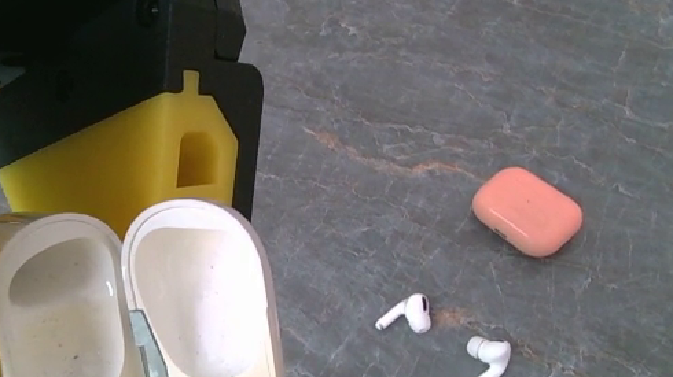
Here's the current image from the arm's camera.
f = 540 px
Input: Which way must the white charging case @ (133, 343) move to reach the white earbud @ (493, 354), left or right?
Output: right
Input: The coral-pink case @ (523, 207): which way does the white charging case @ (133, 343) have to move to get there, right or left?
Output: right
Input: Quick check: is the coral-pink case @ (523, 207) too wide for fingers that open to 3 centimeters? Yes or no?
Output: Yes.
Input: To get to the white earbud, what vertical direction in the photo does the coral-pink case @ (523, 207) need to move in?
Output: down
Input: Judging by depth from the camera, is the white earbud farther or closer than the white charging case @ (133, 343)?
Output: farther
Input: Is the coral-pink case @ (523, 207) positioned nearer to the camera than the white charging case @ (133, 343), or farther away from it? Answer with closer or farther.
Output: farther
